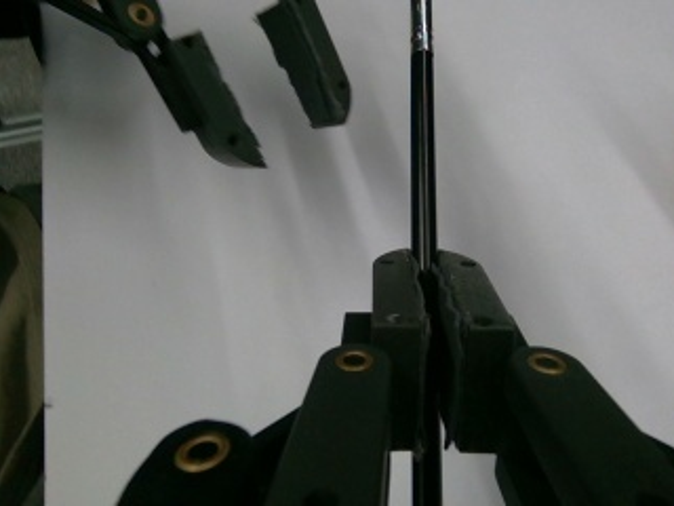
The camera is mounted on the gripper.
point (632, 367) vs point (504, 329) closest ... point (504, 329)
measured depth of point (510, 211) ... 0.212 meters
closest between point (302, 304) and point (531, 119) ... point (302, 304)
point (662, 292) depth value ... 0.189 meters
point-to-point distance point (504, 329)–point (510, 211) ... 0.158 meters
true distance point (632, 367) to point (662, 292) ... 0.040 meters
